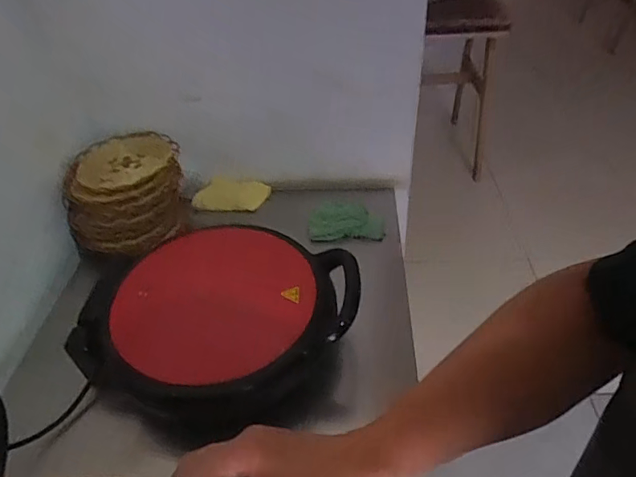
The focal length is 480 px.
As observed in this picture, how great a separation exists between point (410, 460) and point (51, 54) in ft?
2.844

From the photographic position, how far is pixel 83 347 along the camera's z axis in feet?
2.134

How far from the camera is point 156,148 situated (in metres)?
0.910

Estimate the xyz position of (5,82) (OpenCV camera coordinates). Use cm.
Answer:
(-58.3, -29.1, 89.8)

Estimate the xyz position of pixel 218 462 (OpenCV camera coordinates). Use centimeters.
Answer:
(-6.3, 14.3, 30.7)

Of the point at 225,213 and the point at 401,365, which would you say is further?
the point at 225,213

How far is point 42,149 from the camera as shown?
1.017m

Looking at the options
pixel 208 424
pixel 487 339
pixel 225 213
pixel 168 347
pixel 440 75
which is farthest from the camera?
pixel 440 75

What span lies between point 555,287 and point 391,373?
0.464 meters

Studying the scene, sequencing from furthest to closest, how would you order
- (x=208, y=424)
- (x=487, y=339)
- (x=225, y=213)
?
(x=225, y=213), (x=208, y=424), (x=487, y=339)

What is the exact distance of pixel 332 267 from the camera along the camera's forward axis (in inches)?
27.85

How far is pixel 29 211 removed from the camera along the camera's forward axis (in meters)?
0.886

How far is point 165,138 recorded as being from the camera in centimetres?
93.1

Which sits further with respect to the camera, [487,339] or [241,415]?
[241,415]

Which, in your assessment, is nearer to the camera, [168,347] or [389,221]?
[168,347]

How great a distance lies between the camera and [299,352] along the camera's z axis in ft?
2.001

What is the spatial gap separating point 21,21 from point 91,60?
118 mm

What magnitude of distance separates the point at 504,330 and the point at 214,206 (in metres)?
0.712

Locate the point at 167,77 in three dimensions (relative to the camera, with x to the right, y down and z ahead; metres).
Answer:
(-0.252, -0.269, 0.806)

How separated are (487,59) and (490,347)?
192.6 cm

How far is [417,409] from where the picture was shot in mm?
335

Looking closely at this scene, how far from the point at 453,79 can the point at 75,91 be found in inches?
68.47

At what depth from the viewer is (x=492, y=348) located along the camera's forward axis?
0.365 m
